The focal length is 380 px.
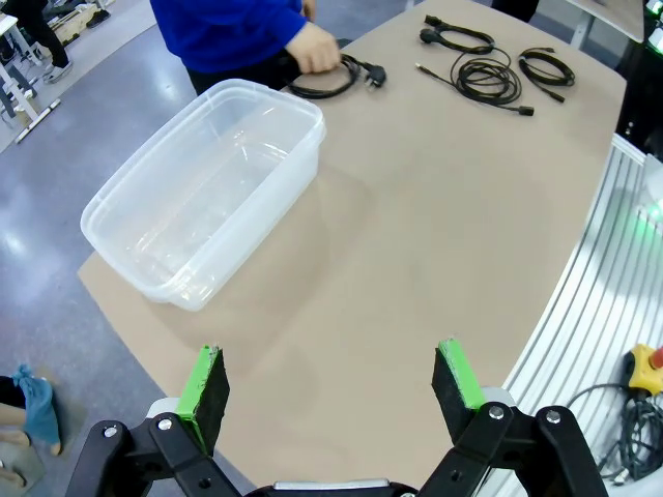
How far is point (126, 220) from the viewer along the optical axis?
49.4 cm

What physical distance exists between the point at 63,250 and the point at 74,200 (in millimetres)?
328

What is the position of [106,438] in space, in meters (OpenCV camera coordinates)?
(-0.060, 0.049, 0.080)

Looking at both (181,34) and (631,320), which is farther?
(181,34)

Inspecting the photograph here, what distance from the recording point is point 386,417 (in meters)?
0.407

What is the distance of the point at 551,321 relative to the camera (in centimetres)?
58.9

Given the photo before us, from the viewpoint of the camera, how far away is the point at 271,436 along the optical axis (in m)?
0.402

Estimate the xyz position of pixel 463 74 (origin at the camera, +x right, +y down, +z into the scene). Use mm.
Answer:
(270, -366, 670)

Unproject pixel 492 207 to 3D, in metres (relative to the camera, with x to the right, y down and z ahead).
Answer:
(0.246, -0.071, 0.532)

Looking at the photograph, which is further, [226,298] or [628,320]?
[628,320]

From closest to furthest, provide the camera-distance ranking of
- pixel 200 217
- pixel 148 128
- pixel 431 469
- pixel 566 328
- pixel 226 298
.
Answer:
pixel 431 469 < pixel 226 298 < pixel 200 217 < pixel 566 328 < pixel 148 128

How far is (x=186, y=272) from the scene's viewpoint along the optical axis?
0.382 meters

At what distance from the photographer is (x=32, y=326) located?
1442mm

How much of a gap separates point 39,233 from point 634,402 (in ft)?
8.386

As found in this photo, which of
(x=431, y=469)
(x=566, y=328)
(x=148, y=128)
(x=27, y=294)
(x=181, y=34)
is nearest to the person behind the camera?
(x=431, y=469)

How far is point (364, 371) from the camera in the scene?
0.434 metres

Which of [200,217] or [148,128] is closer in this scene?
[200,217]

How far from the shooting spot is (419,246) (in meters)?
0.507

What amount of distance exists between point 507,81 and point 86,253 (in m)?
1.889

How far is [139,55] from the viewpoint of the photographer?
8.031 feet

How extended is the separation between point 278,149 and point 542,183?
440 mm

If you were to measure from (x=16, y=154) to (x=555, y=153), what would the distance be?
10.600 ft

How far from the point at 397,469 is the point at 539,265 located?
0.338 metres
